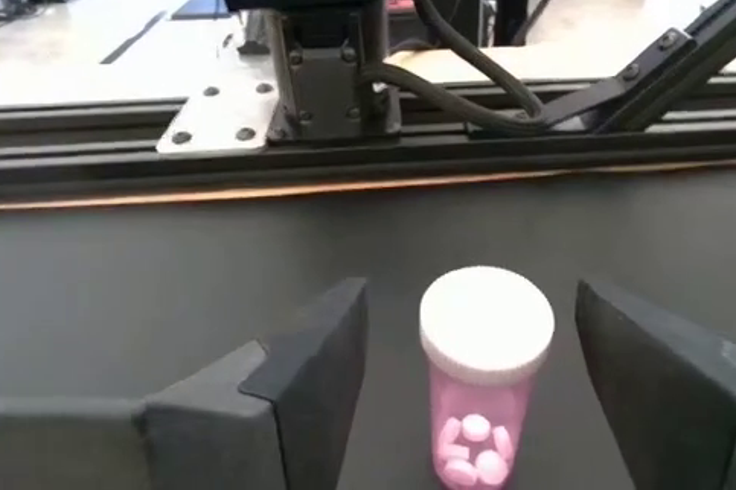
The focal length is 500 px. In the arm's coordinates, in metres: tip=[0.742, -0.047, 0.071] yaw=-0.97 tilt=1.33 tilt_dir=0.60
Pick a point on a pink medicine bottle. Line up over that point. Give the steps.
Pink medicine bottle: at (485, 375)
Spot straight below the gripper: (468, 307)
Gap right in the picture ≈ 0.001 m
Gap up in the picture ≈ -0.021 m
Picture right, in the arm's axes = (cos(yaw), sin(yaw)) = (cos(-0.97), sin(-0.97)) = (0.565, -0.825)
Picture up, in the arm's axes = (-sin(yaw), cos(yaw)) = (0.825, 0.565)
Move = gap right × picture right + gap up × picture up = 0.001 × (0.565, -0.825) + (-0.021) × (0.825, 0.565) = (-0.017, -0.013) m
New position = tip + move = (0.742, -0.047) + (-0.017, -0.013) = (0.725, -0.060) m
Length of the move = √((-0.017)² + (-0.013)²) = 0.021 m
Lined up already (within 0.02 m)? 0.021 ≥ 0.02, so no
